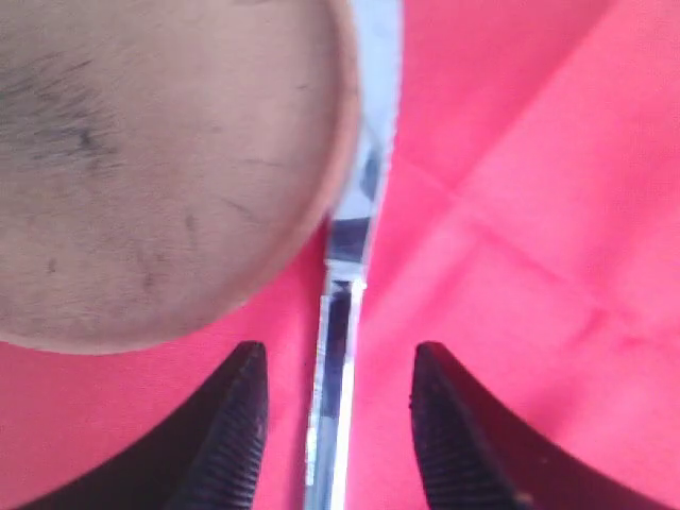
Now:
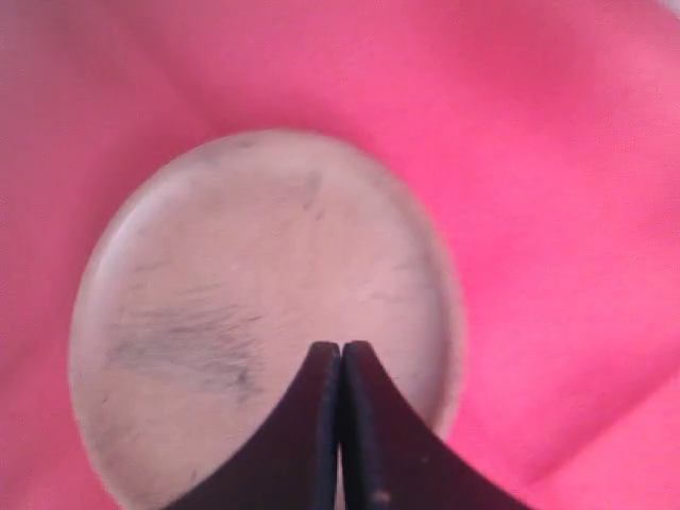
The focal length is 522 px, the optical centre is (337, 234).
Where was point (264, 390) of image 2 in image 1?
[118, 150]
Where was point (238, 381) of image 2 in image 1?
[81, 147]
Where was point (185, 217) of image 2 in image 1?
out of view
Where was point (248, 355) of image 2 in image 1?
[85, 113]
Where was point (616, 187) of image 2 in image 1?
out of view
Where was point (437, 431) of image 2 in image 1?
[335, 137]
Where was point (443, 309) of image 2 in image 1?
out of view
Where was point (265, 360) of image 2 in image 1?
[109, 113]
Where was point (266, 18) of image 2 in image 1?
out of view
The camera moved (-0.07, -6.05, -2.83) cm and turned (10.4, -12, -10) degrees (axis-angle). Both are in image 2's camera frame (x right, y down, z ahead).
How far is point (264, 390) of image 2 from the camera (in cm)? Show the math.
In image 1: (118, 150)
Lens distortion: small
With the camera's turn undone = (118, 150) rotated by (-10.4, 12, 10) degrees = (248, 223)
Disparity in y = 223 - 390 = -167 px
Pixels from centre = 223 - 234 = -11 px
Depth = (focal length × move down - pixels from centre × move ahead) / disparity = (522 × (-6.05) - (-11) × (-2.83)) / (-167) = (-3158.1 - 31.13) / (-167) = -3189.23 / (-167) = 19.1 cm
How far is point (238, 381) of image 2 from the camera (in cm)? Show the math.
In image 1: (81, 147)
Lens distortion: small
With the camera's turn undone = (81, 147) rotated by (-10.4, 12, 10) degrees = (218, 215)
Disparity in y = 215 - 381 = -166 px
Pixels from centre = 215 - 234 = -19 px
Depth = (focal length × move down - pixels from centre × move ahead) / disparity = (522 × (-6.05) - (-19) × (-2.83)) / (-166) = (-3158.1 - 53.77) / (-166) = -3211.87 / (-166) = 19.3 cm
